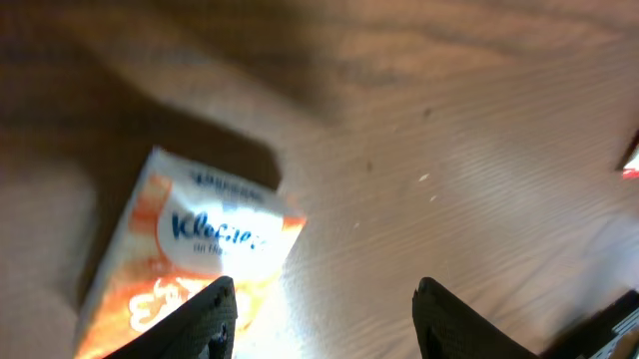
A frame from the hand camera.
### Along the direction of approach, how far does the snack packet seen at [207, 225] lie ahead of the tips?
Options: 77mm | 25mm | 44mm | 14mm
14mm

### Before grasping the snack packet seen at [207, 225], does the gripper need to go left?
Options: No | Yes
Yes

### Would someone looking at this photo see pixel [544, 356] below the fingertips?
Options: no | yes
yes

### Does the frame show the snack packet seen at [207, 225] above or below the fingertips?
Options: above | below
above

